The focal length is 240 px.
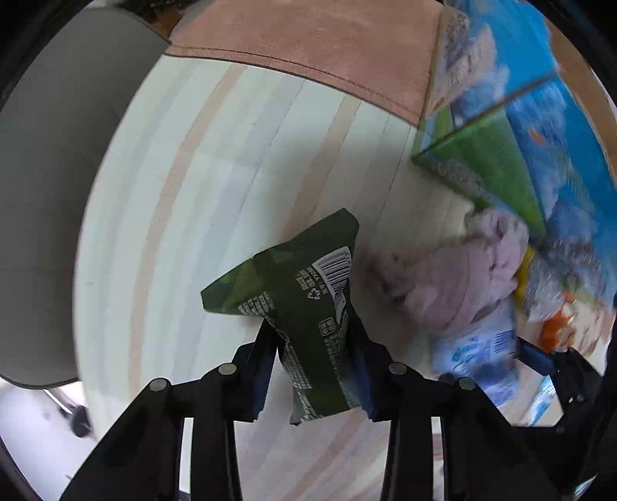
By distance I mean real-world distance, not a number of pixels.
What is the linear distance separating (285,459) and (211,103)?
0.830ft

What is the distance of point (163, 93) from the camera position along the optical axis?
0.334 ft

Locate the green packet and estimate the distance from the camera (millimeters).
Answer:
(297, 305), 93 millimeters

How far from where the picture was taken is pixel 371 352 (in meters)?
0.084

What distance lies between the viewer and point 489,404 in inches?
1.89

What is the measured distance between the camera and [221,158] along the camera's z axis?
0.112 metres

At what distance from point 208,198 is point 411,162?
0.378ft

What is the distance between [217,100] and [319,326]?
13.3cm

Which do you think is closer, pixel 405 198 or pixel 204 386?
pixel 204 386

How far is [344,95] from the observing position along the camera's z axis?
0.365 ft

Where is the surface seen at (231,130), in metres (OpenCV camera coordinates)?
(-0.043, -0.071, 0.110)

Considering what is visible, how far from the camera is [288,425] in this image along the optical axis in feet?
0.438

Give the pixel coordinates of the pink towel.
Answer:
(459,283)

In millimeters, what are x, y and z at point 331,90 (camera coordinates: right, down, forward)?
(12, -98, 111)

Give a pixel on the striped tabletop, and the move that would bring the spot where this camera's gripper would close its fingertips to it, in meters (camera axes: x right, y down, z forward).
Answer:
(216, 162), offset (-0.050, -0.087, -0.019)

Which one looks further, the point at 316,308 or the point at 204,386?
the point at 316,308

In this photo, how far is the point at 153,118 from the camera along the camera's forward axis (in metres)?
0.104

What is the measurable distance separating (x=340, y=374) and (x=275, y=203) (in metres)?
0.089

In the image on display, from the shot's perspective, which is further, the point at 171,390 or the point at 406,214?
the point at 406,214

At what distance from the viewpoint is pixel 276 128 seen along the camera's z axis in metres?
0.112
